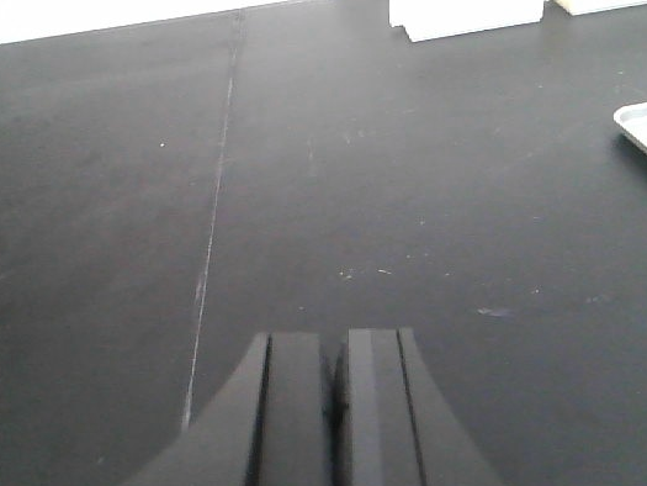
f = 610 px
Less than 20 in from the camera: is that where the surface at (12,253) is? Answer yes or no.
yes
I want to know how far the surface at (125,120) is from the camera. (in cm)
Approximately 53.7 cm.
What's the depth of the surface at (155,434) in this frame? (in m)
0.272 m.
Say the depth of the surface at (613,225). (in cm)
33.6 cm from the camera.
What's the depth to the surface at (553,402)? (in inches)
The camera is 10.1 in from the surface at (553,402).
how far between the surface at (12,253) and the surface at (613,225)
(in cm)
I get 36.4 cm.
